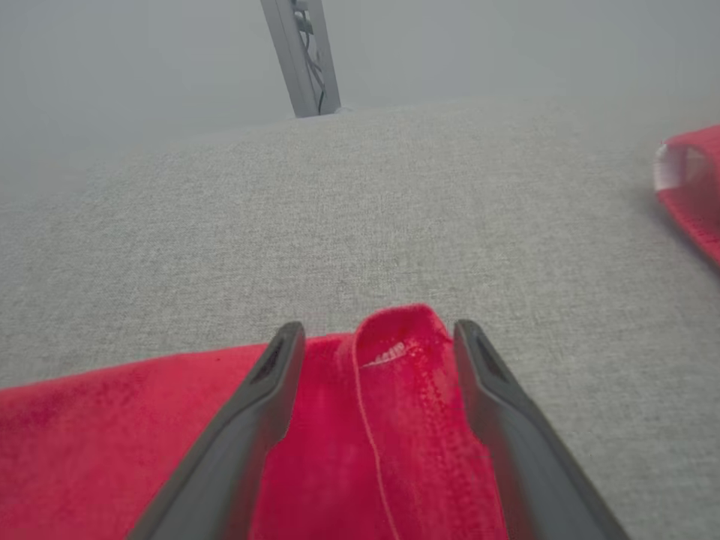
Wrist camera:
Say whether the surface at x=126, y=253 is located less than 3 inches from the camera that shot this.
no
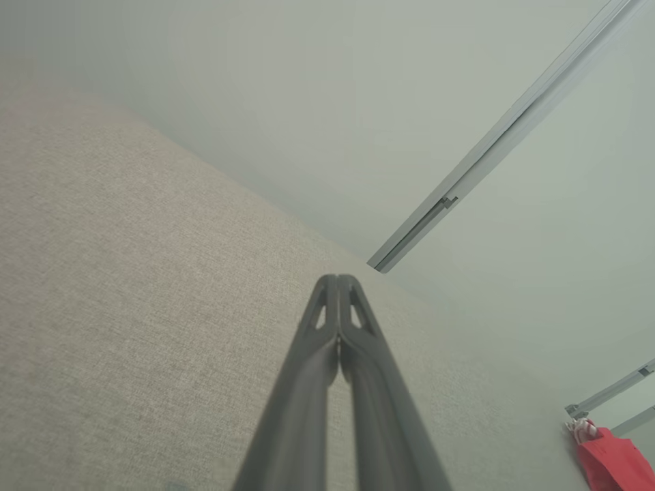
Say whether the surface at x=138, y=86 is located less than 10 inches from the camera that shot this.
no
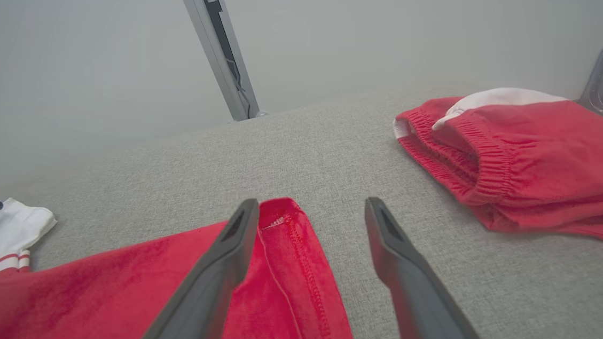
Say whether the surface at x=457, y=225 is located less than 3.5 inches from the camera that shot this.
no
